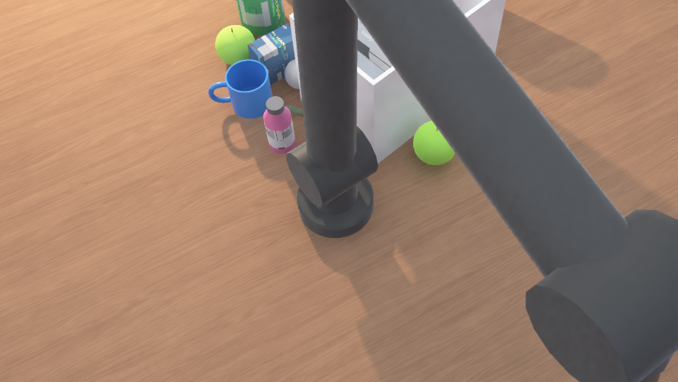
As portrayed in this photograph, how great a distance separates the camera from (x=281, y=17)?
1.436 m

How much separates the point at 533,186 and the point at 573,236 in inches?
1.87

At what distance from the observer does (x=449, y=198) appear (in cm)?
123.4

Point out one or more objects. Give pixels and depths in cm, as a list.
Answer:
- mug (245, 80): 136.2 cm
- bottle (278, 126): 123.1 cm

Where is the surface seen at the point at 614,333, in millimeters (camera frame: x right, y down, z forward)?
(184, 95, 486)

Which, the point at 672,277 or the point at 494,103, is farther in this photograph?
the point at 494,103

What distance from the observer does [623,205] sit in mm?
1213

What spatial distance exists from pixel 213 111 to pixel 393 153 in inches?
13.63

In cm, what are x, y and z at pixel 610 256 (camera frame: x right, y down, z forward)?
(19.4, 4.7, 51.9)

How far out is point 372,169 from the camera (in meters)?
1.114

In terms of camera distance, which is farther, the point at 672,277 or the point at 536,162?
the point at 536,162

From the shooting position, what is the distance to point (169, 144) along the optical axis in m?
1.321

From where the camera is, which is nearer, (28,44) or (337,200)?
(337,200)

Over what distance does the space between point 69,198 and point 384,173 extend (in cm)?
55.1

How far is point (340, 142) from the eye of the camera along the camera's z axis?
1.012m

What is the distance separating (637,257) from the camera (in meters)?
0.511

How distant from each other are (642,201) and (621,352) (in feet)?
2.633

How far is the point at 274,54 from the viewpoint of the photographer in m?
1.325
